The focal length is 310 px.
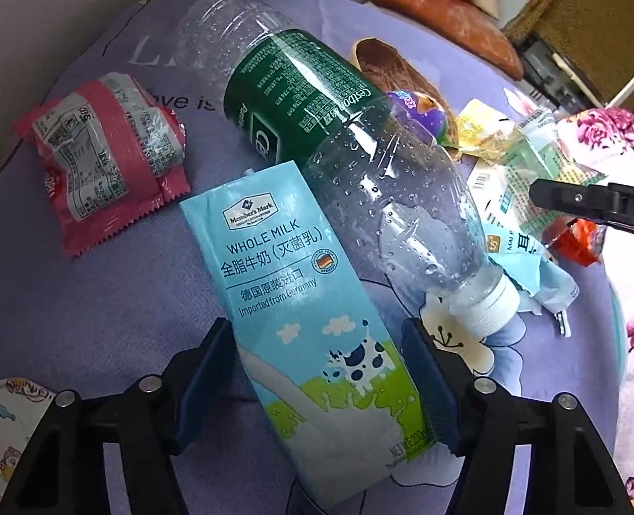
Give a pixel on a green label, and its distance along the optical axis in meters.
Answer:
[298, 93], 0.105 meters

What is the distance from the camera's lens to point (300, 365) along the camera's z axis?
89mm

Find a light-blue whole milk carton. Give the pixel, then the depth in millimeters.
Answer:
(310, 322), 94 millimeters

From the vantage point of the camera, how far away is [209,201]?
0.335 feet

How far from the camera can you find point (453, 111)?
0.243 metres

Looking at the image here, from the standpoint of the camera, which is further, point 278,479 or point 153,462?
point 278,479

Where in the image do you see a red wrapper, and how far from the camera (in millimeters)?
[108,156], 107 millimeters

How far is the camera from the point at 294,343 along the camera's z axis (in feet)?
0.299

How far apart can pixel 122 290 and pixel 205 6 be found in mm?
140

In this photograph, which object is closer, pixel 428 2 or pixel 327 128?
pixel 327 128

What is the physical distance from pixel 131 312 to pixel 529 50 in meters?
2.001

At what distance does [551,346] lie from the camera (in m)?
0.185

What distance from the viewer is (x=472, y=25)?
718mm

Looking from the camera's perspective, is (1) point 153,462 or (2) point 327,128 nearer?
(1) point 153,462

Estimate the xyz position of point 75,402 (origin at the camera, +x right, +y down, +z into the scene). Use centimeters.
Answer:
(-6.5, 4.0, 5.8)

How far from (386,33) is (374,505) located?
1.298 ft

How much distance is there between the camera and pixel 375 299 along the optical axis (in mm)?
147

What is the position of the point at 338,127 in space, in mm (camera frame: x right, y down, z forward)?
(8, -46, 103)

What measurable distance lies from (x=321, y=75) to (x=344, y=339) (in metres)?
0.096

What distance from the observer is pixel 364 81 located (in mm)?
110
